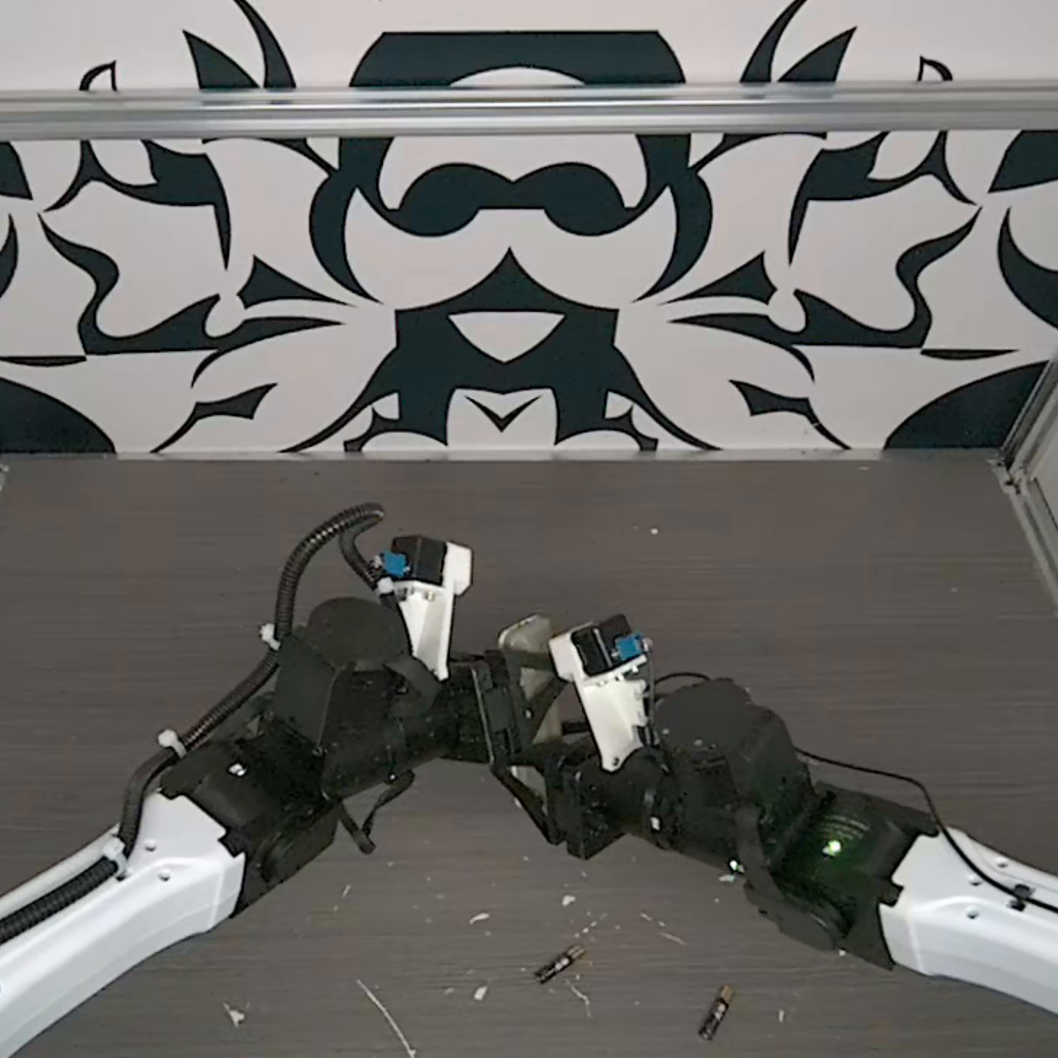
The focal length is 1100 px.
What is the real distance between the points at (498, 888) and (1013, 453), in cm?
80.1
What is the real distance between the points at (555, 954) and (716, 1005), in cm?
12.9
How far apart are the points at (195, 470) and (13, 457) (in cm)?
22.1
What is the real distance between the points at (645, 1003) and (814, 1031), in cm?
13.0
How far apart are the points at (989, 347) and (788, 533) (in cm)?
29.0
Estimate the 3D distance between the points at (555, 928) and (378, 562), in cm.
38.9
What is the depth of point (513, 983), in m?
0.87
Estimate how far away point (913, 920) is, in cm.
54.8
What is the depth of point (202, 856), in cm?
54.6
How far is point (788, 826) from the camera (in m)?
0.62
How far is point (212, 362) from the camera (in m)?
1.17
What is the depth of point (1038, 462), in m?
1.25
